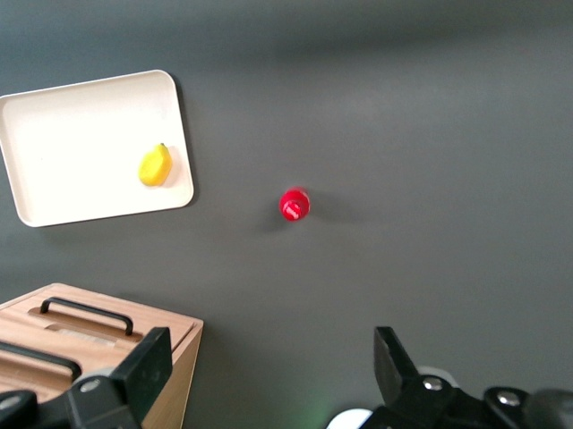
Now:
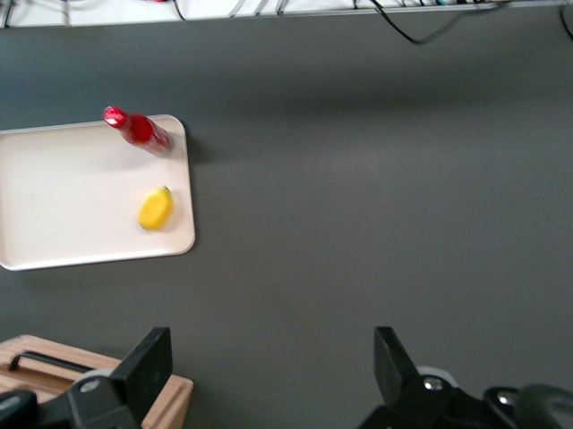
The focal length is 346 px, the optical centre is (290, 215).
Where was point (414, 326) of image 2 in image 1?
[409, 270]
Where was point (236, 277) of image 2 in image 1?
[236, 227]
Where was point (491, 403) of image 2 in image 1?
on the gripper
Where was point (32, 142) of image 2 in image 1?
[33, 105]
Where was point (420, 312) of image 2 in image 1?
[415, 256]
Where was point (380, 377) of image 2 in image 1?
on the gripper
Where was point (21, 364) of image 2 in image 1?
[50, 308]
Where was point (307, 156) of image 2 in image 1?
[299, 104]
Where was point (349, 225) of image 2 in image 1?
[344, 173]
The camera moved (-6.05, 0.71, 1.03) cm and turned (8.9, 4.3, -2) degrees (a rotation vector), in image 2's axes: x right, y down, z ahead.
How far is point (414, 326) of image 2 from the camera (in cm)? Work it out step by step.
In image 1: (409, 270)
Lens distortion: small
Corrected for the turn = (409, 270) rotated by (-8.9, -4.3, 2) degrees = (382, 329)
Disparity in x = 382 − 414 = -32 px
Pixels from centre = 382 − 290 = 92 px
Depth = (focal length × move right − pixels from centre × move ahead) / disparity = (346 × (-6.05) − 92 × 1.03) / (-32) = (-2093.3 − 94.76) / (-32) = -2188.06 / (-32) = 68.4 cm
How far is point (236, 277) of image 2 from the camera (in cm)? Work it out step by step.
In image 1: (236, 227)
Lens distortion: small
Corrected for the turn = (236, 227) rotated by (-8.9, -4.3, 2) degrees = (206, 280)
Disparity in x = 206 − 236 = -30 px
Pixels from centre = 206 − 290 = -84 px
Depth = (focal length × move right − pixels from centre × move ahead) / disparity = (346 × (-6.05) − (-84) × 1.03) / (-30) = (-2093.3 − (-86.52)) / (-30) = -2006.78 / (-30) = 66.9 cm
